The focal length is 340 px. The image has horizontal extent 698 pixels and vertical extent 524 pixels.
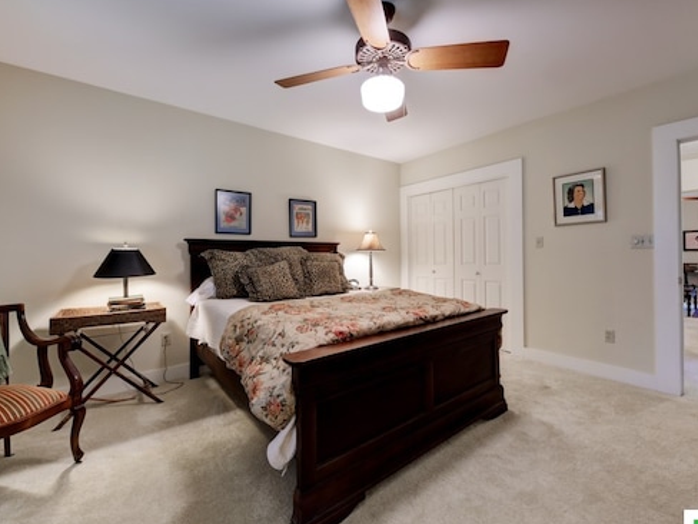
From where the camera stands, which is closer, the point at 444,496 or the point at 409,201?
the point at 444,496

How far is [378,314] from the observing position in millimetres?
2022

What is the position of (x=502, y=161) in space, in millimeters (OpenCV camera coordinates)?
(1708, -1123, 3681)

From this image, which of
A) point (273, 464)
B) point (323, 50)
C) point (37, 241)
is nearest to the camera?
point (273, 464)

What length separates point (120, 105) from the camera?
9.54 feet

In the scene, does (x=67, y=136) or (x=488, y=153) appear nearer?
(x=67, y=136)

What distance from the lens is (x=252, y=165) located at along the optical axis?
361cm

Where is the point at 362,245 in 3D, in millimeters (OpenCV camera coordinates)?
(182, -216, 4194)

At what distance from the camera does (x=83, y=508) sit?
5.28 ft

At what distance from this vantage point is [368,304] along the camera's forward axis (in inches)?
97.6

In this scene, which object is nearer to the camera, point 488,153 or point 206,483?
point 206,483

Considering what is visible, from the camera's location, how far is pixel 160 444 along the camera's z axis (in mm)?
2127

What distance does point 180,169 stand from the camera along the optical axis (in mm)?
3202

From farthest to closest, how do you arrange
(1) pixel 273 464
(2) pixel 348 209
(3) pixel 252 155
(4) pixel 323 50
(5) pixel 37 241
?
(2) pixel 348 209 → (3) pixel 252 155 → (5) pixel 37 241 → (4) pixel 323 50 → (1) pixel 273 464

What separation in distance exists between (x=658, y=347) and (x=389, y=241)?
3054mm

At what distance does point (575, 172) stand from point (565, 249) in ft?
2.40

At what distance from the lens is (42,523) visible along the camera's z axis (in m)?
1.53

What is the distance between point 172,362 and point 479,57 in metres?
3.36

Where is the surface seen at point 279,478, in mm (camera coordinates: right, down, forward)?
(-339, 1075, 1770)

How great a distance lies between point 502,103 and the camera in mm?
3009

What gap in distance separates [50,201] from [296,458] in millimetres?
2711

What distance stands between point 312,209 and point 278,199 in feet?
1.42

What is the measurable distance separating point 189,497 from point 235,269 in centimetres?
175
